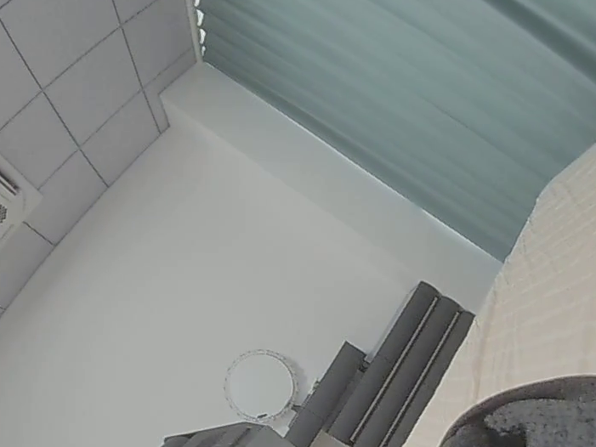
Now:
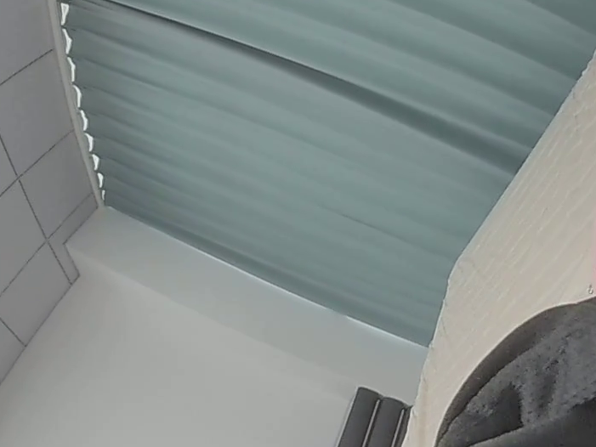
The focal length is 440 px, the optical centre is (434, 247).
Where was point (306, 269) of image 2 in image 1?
[393, 157]
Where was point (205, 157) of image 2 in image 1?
[312, 28]
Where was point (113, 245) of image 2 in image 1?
[206, 100]
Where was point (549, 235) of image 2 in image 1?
out of view
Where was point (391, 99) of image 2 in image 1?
[518, 2]
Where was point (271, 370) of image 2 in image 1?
[340, 248]
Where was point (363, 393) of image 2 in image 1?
[424, 287]
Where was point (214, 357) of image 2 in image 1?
[288, 224]
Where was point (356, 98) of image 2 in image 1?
out of view
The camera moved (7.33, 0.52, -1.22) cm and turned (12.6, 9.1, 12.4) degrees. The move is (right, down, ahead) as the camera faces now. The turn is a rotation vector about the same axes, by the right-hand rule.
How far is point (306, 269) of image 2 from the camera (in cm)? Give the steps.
Match in image 1: (393, 157)
Lens distortion: small
Corrected for the turn = (393, 157) rotated by (-12.6, -9.1, -12.4) degrees = (314, 272)
Parallax in x = 314 - 306 = 8 px, too small to triangulate
Depth by eye: about 290.7 cm
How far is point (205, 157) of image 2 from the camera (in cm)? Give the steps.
Match in image 1: (312, 28)
Lens distortion: too large to triangulate
Depth by eye: about 236.1 cm
